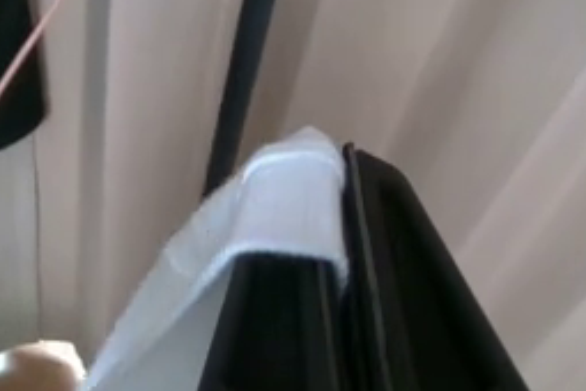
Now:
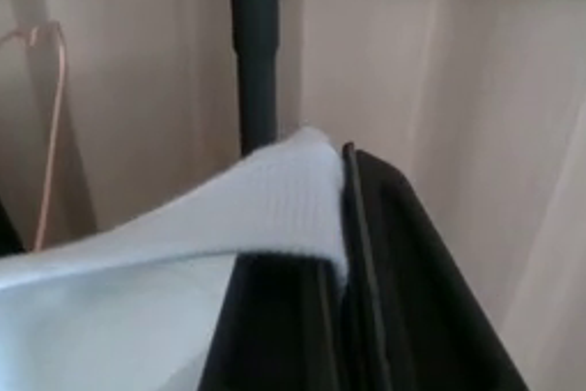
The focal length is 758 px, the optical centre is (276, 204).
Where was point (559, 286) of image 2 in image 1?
[514, 244]
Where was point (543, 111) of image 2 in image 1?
[548, 65]
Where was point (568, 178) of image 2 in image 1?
[552, 138]
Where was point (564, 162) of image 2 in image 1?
[552, 120]
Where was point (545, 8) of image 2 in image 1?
out of view
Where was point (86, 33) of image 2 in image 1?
out of view
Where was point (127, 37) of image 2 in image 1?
out of view
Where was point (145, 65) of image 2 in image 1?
out of view
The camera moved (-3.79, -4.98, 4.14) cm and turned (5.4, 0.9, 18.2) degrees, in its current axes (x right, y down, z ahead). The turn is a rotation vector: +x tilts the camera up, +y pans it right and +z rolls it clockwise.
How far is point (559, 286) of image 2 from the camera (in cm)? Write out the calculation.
Match in image 1: (514, 244)
Lens distortion: small
Without the rotation = (514, 244) rotated by (-5.4, -0.9, -18.2) degrees = (514, 240)
Disparity in y = 240 − 286 = -46 px
Pixels from centre = 240 − 204 = 36 px
Depth = (focal length × move down − pixels from centre × move ahead) / disparity = (758 × (-4.98) − 36 × 4.14) / (-46) = (-3774.84 − 149.04) / (-46) = -3923.88 / (-46) = 85.3 cm
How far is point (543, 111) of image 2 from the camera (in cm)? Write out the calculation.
Match in image 1: (548, 65)
Lens distortion: small
Without the rotation = (548, 65) rotated by (-5.4, -0.9, -18.2) degrees = (486, 63)
Disparity in x = 486 − 543 = -57 px
Pixels from centre = 486 − 276 = 210 px
Depth = (focal length × move right − pixels from centre × move ahead) / disparity = (758 × (-3.79) − 210 × 4.14) / (-57) = (-2872.82 − 869.4) / (-57) = -3742.22 / (-57) = 65.7 cm
